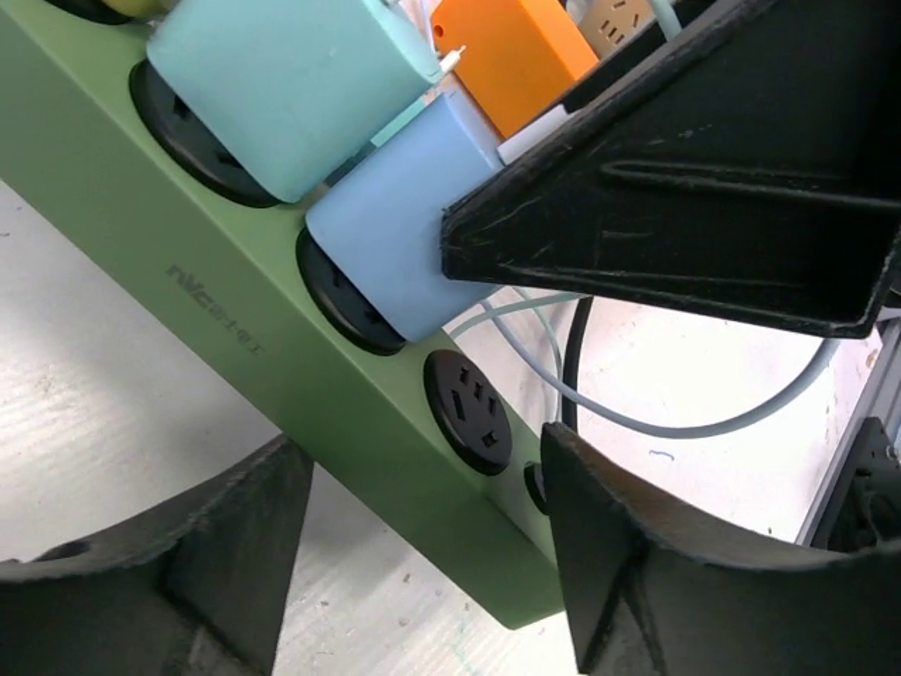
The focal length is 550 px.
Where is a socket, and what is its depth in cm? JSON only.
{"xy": [465, 402], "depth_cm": 13.5}
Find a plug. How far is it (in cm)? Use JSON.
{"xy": [527, 49], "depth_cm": 25.0}
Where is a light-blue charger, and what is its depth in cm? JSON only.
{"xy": [373, 224], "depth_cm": 11.4}
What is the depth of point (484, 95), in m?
0.275
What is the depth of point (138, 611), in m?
0.064
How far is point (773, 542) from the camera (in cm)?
7.1
